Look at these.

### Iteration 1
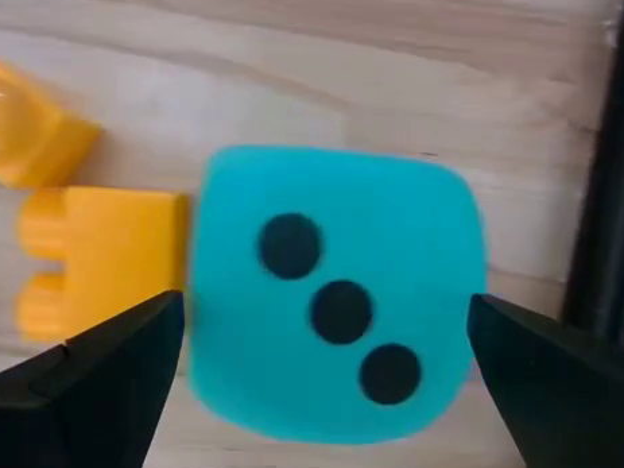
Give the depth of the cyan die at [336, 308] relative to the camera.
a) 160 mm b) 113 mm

b) 113 mm

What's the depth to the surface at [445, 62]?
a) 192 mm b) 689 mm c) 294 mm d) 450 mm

a) 192 mm

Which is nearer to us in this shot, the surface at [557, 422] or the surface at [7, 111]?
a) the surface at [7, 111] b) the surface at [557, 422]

b) the surface at [557, 422]


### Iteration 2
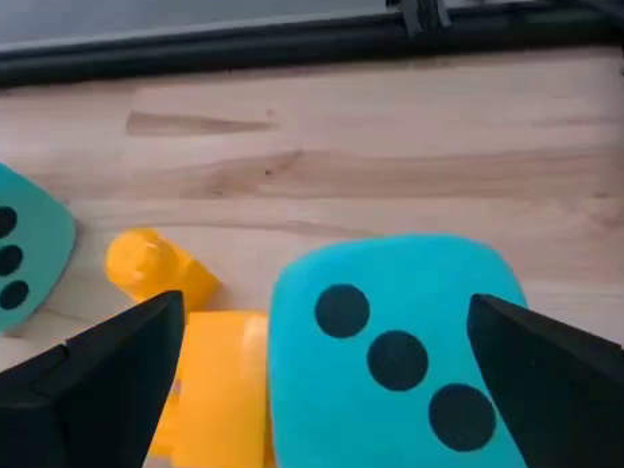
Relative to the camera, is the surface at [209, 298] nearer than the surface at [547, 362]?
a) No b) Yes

a) No


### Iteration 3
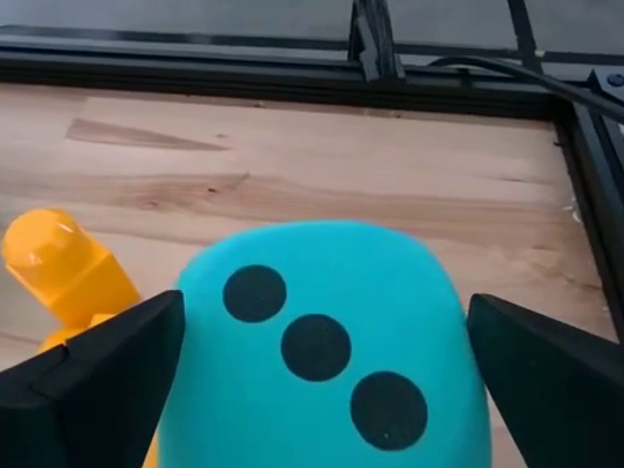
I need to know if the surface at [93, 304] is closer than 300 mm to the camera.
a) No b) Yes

b) Yes

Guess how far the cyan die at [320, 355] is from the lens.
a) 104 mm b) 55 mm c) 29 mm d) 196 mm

a) 104 mm

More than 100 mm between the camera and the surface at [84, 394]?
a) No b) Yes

a) No

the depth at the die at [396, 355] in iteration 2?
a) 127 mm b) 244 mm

a) 127 mm

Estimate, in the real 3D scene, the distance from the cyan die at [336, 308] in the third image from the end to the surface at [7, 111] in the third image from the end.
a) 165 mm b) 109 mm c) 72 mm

b) 109 mm


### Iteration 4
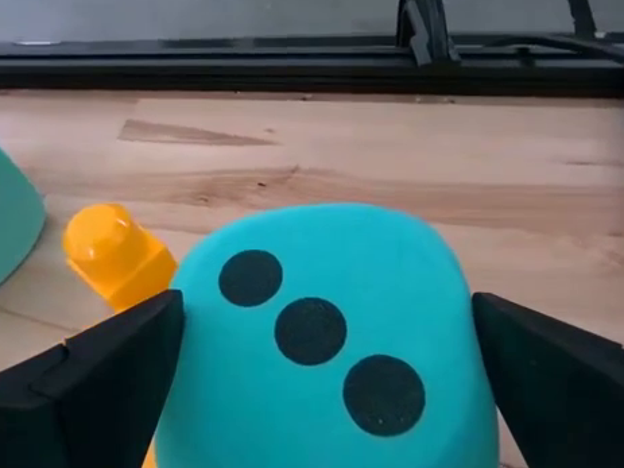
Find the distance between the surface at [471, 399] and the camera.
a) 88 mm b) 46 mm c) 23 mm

a) 88 mm

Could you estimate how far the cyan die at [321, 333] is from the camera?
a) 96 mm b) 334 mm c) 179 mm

a) 96 mm

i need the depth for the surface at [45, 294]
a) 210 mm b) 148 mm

a) 210 mm

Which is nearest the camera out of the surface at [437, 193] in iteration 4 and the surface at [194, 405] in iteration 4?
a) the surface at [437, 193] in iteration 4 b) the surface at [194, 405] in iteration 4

b) the surface at [194, 405] in iteration 4

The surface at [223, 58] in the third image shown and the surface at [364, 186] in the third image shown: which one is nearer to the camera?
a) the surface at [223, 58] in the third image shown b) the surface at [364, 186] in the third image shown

b) the surface at [364, 186] in the third image shown


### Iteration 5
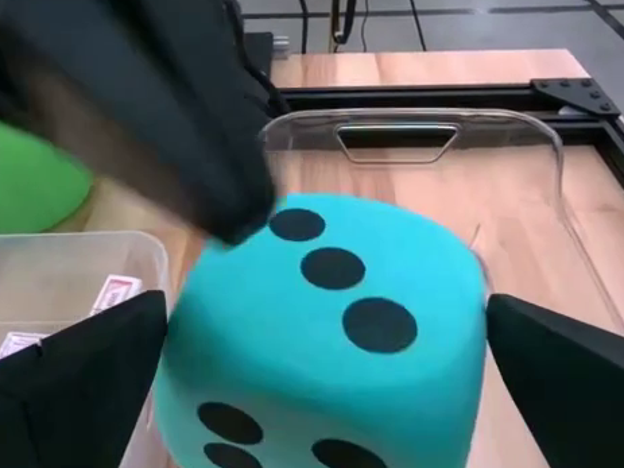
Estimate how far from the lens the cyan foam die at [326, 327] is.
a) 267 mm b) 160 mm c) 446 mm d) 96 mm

d) 96 mm

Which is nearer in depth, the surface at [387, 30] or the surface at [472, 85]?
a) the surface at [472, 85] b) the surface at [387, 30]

a) the surface at [472, 85]


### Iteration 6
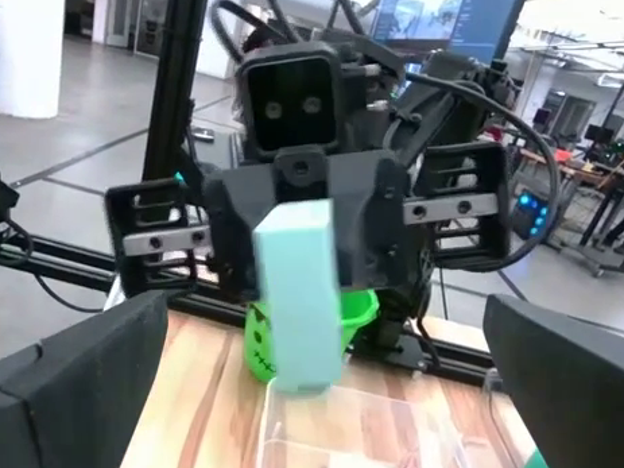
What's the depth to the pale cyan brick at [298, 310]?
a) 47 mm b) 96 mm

b) 96 mm

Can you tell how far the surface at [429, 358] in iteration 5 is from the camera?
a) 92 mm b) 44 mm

a) 92 mm

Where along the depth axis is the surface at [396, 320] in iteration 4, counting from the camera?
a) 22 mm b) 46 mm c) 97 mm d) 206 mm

c) 97 mm

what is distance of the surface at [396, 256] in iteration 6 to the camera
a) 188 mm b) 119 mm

a) 188 mm

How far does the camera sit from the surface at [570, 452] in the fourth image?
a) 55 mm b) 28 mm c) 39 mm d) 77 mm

d) 77 mm

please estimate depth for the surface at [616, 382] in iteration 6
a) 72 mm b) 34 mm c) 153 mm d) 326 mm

a) 72 mm

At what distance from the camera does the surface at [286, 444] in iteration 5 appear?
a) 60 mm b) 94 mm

b) 94 mm

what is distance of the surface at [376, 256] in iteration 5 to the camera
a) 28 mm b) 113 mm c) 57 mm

b) 113 mm

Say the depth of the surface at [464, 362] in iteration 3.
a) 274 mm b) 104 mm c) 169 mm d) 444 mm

b) 104 mm

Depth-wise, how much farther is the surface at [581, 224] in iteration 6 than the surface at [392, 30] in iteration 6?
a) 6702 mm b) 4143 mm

b) 4143 mm

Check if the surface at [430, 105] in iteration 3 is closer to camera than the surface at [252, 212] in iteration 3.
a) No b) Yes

a) No

